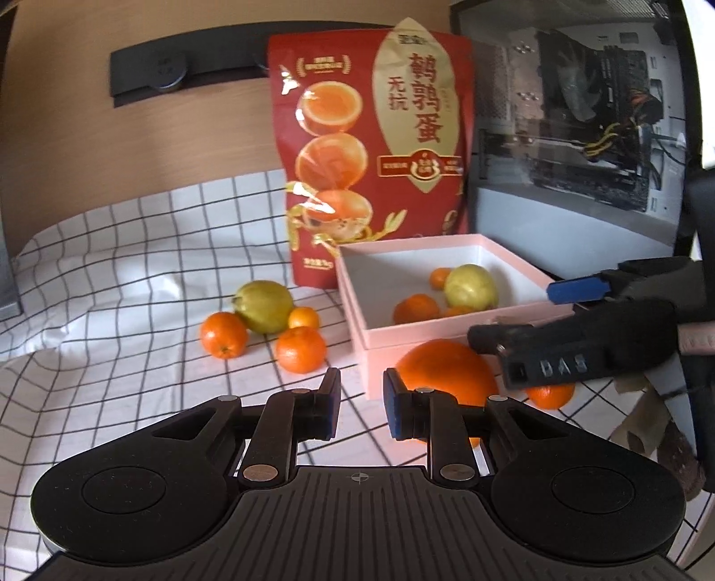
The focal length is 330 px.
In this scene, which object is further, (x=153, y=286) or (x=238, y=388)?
(x=153, y=286)

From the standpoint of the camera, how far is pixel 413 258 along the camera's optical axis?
423 mm

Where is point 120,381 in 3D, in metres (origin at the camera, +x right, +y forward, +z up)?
(-0.255, 0.283, -0.092)

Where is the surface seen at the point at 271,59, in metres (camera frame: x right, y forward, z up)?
(-0.109, 0.332, 0.294)

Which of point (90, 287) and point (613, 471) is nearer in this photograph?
point (613, 471)

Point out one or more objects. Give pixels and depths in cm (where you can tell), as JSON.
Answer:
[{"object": "wall", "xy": [133, 148], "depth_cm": 35.2}, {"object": "red bag", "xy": [380, 148], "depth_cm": 37.8}, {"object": "cloth", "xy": [111, 277], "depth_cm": 35.0}, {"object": "big orange", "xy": [447, 371]}]

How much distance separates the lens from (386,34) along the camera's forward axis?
0.338m

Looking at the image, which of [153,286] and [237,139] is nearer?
[153,286]

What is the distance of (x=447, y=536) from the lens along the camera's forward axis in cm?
4.2

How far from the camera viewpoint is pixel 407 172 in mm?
394

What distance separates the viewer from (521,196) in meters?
0.399

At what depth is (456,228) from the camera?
44.9 cm

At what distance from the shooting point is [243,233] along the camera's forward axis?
46.1 cm

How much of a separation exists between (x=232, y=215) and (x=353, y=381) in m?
0.301

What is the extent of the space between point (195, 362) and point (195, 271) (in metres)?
0.132

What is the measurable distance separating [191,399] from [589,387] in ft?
1.185

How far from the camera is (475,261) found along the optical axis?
43.9 centimetres

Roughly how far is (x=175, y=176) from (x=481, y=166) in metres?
0.466
